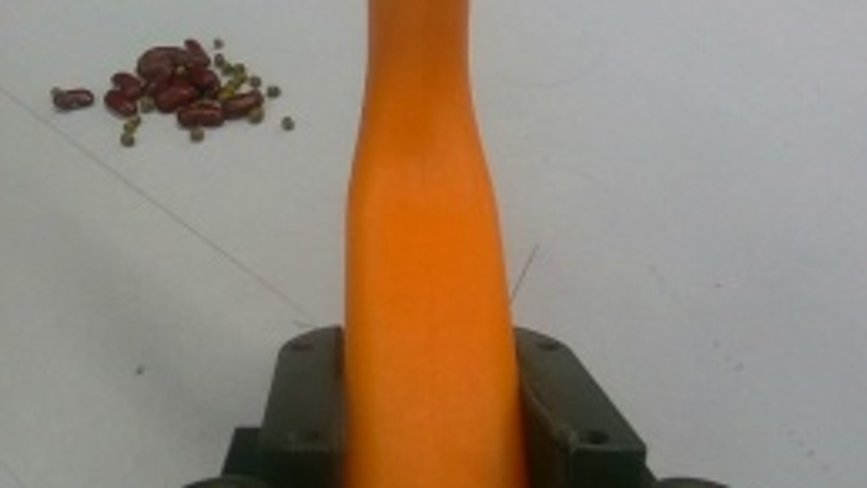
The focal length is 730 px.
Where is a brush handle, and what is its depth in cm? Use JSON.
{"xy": [416, 198], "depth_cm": 10.8}
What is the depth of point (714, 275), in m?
0.23
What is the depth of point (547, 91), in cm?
28.4
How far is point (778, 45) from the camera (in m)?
0.30
